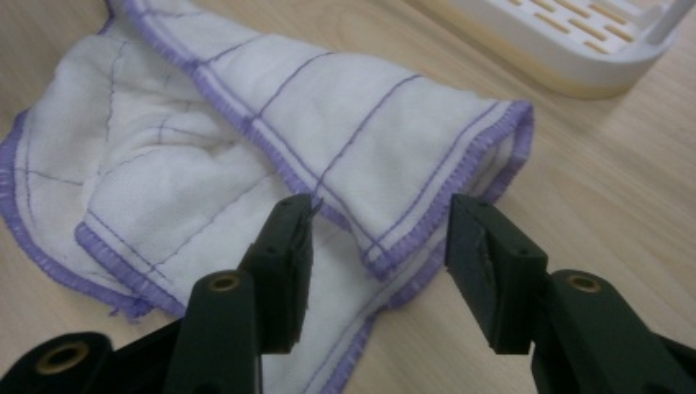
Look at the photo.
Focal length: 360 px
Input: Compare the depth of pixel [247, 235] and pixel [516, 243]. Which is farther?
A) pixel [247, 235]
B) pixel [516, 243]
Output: A
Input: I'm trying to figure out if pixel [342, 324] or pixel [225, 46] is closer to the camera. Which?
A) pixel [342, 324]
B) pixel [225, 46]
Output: A
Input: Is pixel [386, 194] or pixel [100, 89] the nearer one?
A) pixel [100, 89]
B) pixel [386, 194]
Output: B
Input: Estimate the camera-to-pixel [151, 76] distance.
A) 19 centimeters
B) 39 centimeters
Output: A
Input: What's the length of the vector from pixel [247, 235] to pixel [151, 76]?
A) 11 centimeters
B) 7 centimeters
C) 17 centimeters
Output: A
